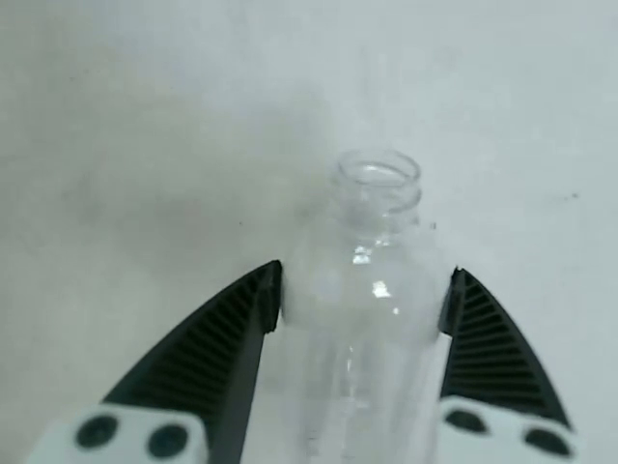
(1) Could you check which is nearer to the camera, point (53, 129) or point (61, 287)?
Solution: point (53, 129)
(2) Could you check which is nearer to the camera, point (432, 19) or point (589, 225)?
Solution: point (432, 19)
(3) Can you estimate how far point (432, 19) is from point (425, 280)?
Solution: 3.1 inches
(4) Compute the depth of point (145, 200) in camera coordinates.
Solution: 5.5 inches
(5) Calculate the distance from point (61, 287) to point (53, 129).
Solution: 2.2 inches
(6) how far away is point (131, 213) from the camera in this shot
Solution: 5.6 inches
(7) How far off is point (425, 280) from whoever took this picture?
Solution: 5.7 inches
